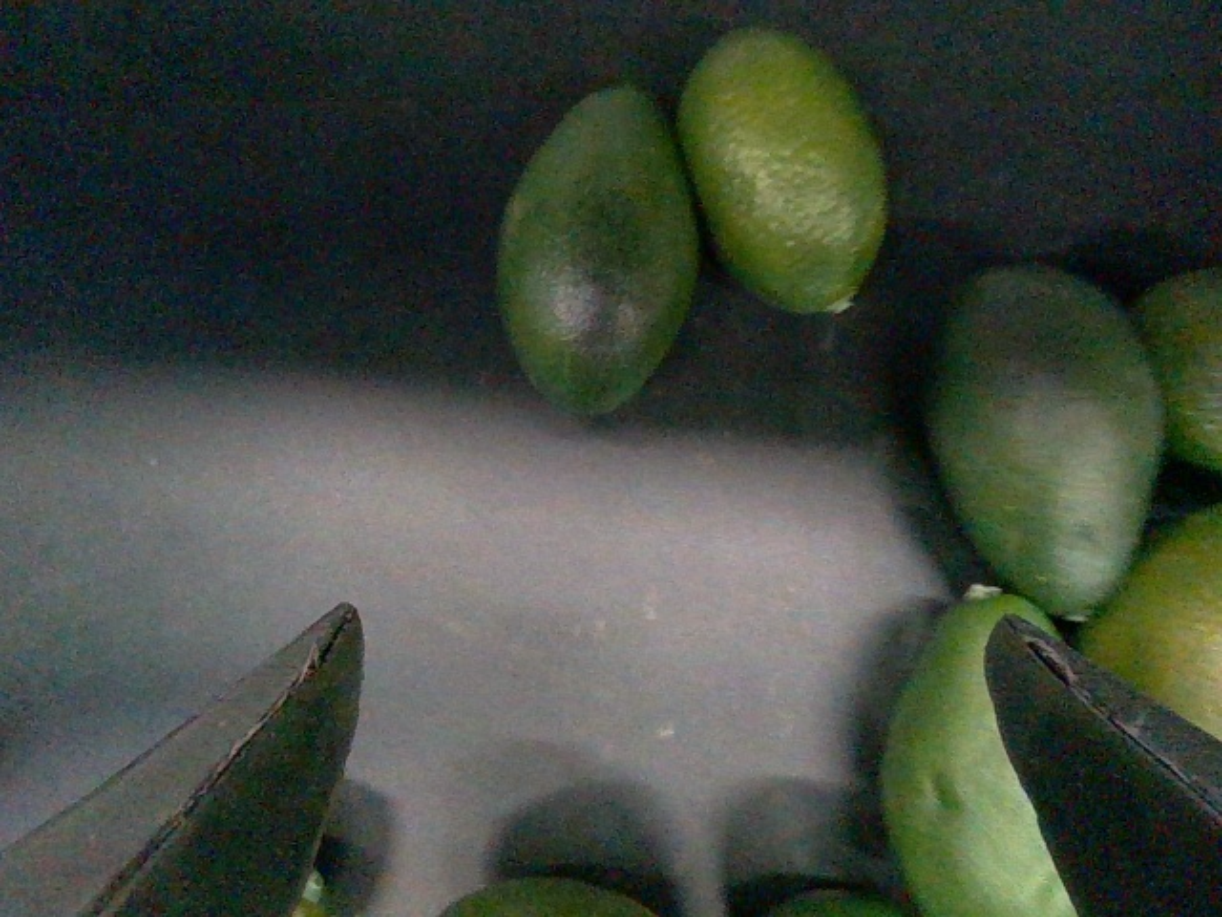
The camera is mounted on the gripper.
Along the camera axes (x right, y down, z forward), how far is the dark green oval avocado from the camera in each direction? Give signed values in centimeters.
[-0.4, -5.8, 20.3]

